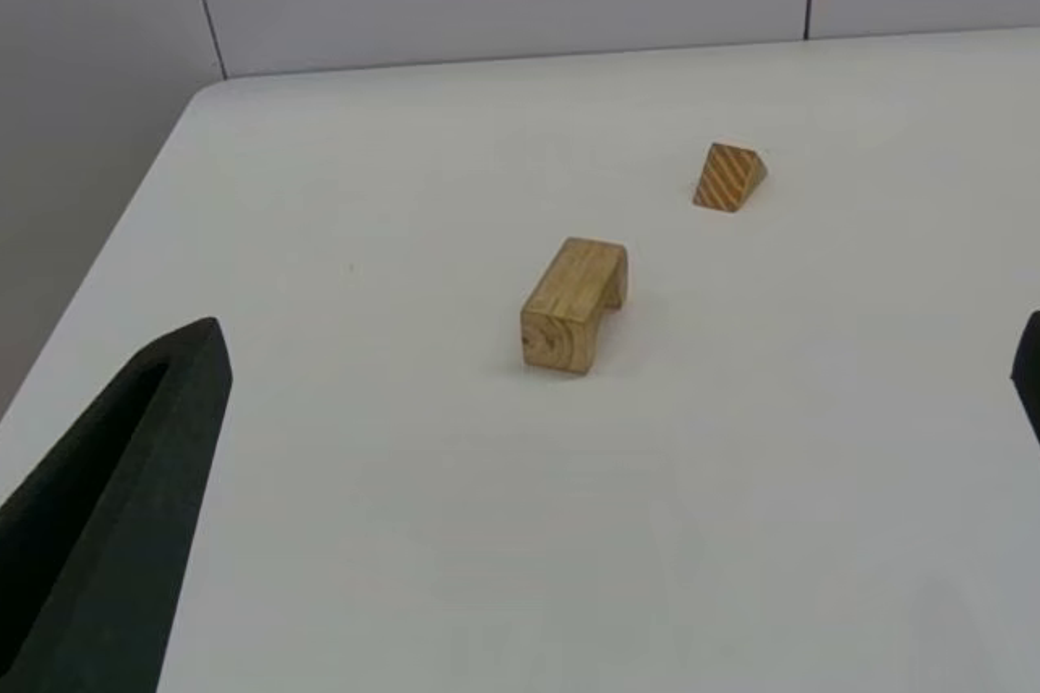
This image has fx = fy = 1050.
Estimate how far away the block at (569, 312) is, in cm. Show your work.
Actual size: about 6.3 cm
Edges: (542, 367), (603, 244)
Size in the image = sqrt((603 - 542)^2 + (367 - 244)^2) = 137 px
Distance from the camera = focal length * actual size / size in the image = 1050 * 6.3 / 137 = 48.3 cm
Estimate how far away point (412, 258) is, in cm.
53.3
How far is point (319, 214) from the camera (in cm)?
57.0
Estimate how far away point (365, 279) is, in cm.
52.0
